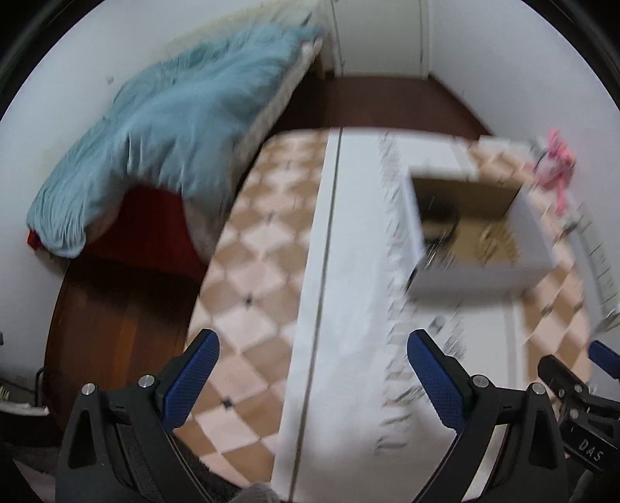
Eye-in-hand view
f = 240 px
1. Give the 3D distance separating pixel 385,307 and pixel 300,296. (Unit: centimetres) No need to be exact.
9 centimetres.
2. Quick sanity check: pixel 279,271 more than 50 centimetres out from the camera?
Nope.
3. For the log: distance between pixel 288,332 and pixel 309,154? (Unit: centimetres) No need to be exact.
30 centimetres.
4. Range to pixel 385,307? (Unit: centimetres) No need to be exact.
24 centimetres.
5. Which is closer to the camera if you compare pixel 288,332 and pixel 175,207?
Pixel 288,332.
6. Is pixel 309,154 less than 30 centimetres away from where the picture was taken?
Nope.
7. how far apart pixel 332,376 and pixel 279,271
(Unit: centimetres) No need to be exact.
13 centimetres.
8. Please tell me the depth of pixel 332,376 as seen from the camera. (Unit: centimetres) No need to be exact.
21 centimetres.
